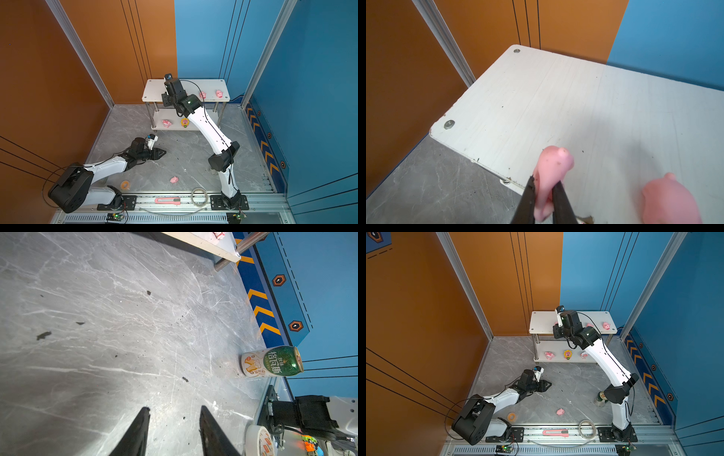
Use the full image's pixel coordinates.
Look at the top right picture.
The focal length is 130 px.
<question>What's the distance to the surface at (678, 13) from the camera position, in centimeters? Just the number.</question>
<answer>25.0</answer>
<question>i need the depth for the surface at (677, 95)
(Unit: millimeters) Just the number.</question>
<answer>178</answer>
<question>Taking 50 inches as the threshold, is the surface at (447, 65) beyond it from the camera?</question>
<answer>no</answer>
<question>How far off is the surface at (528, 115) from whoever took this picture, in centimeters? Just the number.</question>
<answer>16.8</answer>
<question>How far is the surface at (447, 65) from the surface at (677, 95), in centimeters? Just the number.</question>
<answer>75.1</answer>
